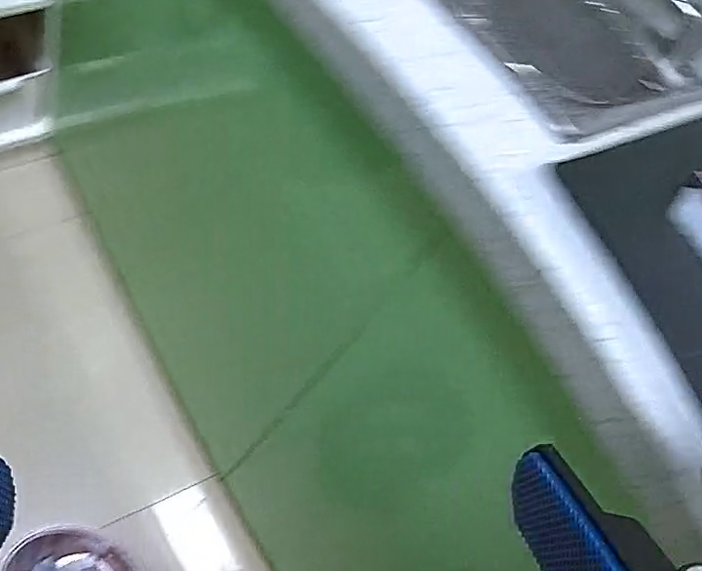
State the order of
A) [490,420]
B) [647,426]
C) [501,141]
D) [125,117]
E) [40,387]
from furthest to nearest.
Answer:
[40,387], [125,117], [490,420], [501,141], [647,426]

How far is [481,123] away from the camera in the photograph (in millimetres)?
342

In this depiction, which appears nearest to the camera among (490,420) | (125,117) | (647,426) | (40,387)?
(647,426)

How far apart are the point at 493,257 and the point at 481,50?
0.160 m

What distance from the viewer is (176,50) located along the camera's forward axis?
1.838 feet

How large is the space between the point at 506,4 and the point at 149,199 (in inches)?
21.01

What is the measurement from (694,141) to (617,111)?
128 millimetres

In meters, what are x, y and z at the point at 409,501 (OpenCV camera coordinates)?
(0.056, 0.189, 0.504)

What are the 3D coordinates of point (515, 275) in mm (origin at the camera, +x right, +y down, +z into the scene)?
(91, -5, 321)

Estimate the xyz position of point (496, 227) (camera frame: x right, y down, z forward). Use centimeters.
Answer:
(8.0, -3.1, 32.0)

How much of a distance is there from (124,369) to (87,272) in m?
0.214

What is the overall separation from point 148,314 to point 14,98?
52.1cm

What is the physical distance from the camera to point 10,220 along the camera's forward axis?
1.058 m

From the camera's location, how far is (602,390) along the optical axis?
29.6 cm

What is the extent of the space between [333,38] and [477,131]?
0.113 meters

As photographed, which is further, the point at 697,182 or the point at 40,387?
the point at 40,387

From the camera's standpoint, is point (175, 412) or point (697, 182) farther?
point (175, 412)

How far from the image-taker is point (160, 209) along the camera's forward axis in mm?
747

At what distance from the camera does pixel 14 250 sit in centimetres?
103.0

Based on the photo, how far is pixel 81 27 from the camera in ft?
2.550

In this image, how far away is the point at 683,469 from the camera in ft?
0.886

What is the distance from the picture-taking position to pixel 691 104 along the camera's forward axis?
0.530m

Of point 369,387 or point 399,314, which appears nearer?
point 399,314
